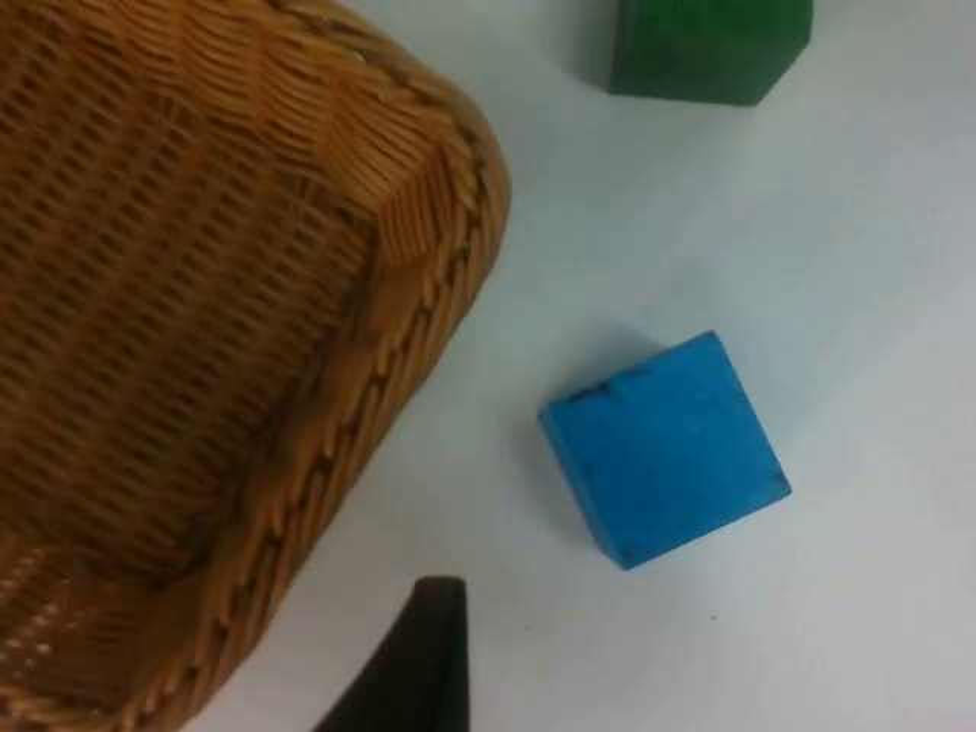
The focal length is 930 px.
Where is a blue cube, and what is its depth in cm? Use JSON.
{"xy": [664, 449], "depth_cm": 24.8}
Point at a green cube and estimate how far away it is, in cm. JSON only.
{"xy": [709, 46], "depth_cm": 26.6}
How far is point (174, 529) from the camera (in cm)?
28.0
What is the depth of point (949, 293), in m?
0.30
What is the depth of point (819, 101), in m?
0.31
